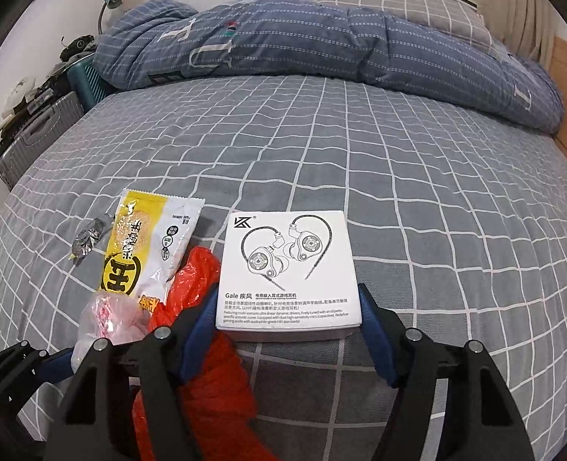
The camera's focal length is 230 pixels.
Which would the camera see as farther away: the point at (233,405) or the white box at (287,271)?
white box at (287,271)
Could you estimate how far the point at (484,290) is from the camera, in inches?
5.1
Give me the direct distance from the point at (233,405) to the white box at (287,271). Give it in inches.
2.8
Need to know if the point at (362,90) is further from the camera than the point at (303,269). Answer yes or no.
yes
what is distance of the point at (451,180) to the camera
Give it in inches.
8.7
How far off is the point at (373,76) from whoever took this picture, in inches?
17.8
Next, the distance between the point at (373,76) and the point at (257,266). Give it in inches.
22.8
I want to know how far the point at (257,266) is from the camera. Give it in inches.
4.5
